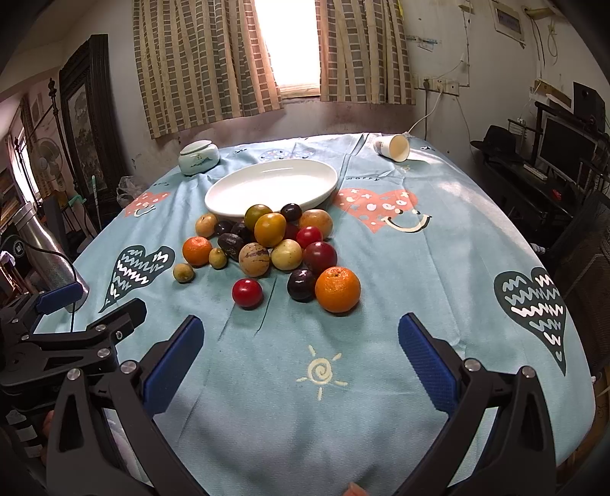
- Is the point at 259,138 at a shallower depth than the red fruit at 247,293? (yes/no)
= no
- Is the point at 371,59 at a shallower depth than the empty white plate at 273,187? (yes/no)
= no
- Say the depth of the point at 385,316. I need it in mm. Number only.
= 216
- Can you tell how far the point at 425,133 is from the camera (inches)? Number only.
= 40.8
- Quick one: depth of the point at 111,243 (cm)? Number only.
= 39.5
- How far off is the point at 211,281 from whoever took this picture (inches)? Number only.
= 11.4
